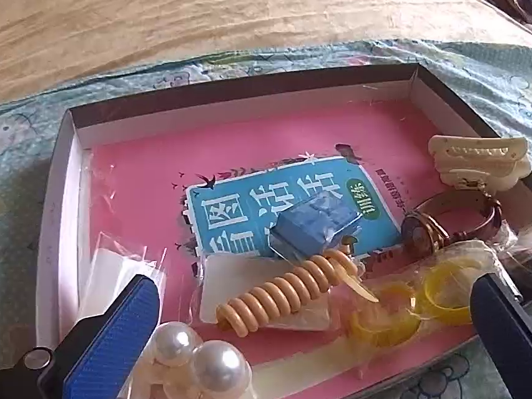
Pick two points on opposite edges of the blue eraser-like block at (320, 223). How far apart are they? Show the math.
Physical size ≈ 5.2 cm
Endpoints: (268, 246), (356, 208)
Size in pixels = √((356 − 268)² + (246 − 208)²) = 96 px
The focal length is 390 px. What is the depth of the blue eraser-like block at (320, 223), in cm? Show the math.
Depth = focal length × physical size / size in pixels = 390 × 5.2 / 96 = 21.1 cm
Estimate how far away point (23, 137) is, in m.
0.25
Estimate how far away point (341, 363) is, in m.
0.17
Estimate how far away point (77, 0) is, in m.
0.48
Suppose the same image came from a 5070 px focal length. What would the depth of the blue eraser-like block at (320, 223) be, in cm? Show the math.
Depth = focal length × physical size / size in pixels = 5070 × 5.2 / 96 = 274.6 cm
